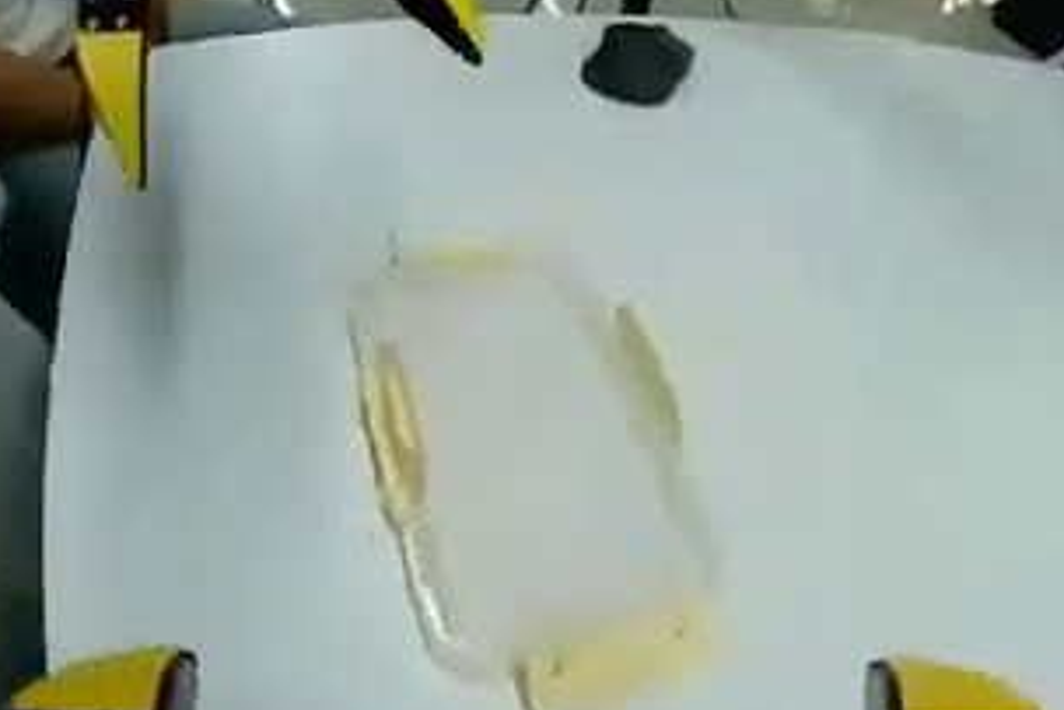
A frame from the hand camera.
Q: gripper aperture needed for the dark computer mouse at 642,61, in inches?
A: Best guess: 2.2 in.
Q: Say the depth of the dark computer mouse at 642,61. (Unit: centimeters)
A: Depth: 45.7 cm.
